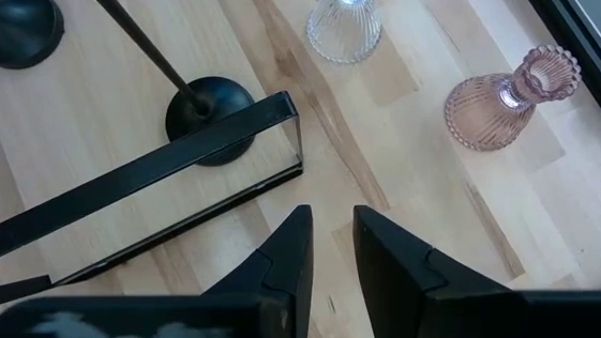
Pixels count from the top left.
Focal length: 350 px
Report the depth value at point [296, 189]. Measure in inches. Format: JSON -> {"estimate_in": 12.0}
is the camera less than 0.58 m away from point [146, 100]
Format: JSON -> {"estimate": true}
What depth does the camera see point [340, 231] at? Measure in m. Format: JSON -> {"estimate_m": 0.299}
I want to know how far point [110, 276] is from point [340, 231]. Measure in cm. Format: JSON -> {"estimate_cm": 19.6}
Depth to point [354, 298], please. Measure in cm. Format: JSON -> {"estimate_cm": 28.9}
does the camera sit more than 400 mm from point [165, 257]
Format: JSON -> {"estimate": false}
